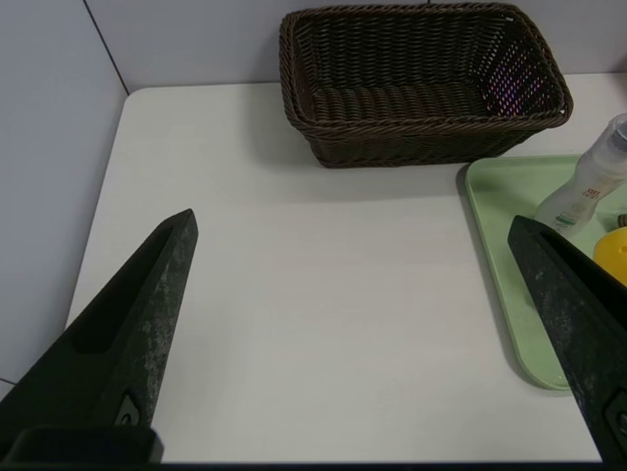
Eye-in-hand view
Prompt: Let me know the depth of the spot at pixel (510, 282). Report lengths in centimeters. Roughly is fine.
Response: The camera is 43 centimeters from the spot at pixel (510, 282).

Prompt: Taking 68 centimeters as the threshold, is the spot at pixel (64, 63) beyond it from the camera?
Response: no

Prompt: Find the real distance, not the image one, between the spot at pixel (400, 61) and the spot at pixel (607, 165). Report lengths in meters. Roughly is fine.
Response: About 0.29 meters.

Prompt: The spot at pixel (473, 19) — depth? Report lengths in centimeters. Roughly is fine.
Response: Estimated at 50 centimeters.

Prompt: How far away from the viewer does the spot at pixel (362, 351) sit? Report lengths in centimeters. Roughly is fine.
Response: About 39 centimeters.

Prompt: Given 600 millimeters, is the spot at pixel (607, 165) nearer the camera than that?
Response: yes

